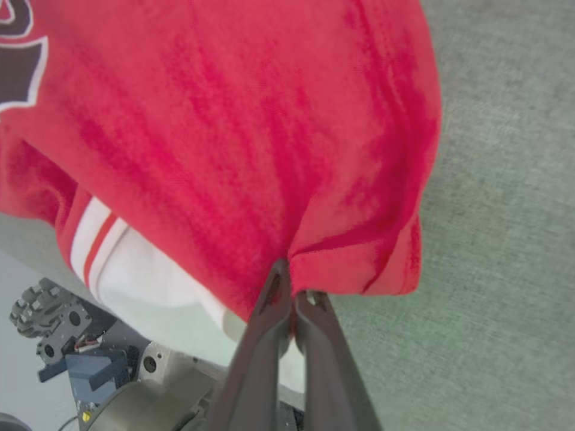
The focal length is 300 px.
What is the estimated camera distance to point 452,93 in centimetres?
9.2

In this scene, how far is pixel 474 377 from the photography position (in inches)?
4.21

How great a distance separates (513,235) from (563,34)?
0.196 ft

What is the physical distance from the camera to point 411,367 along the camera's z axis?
0.114 metres

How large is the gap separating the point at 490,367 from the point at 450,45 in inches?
4.29

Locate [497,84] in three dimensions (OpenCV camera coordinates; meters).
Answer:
(0.063, -0.039, 0.088)

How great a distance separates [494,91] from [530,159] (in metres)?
0.023

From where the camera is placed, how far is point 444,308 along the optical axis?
0.346 ft

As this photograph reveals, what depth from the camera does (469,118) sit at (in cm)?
9.2

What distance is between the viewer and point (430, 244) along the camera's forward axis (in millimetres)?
103

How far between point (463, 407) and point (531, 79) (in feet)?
0.378

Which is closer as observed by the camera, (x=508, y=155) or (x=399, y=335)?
(x=508, y=155)

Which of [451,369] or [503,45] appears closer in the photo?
[503,45]

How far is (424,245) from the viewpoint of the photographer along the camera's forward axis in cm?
10.3

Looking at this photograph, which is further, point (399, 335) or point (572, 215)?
point (399, 335)

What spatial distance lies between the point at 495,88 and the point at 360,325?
9.2 cm

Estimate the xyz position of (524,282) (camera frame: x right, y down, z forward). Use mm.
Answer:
(77, 22, 96)

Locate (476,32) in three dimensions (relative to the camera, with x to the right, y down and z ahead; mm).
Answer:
(56, -55, 87)

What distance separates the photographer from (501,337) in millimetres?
101

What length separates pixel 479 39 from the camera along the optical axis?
87mm
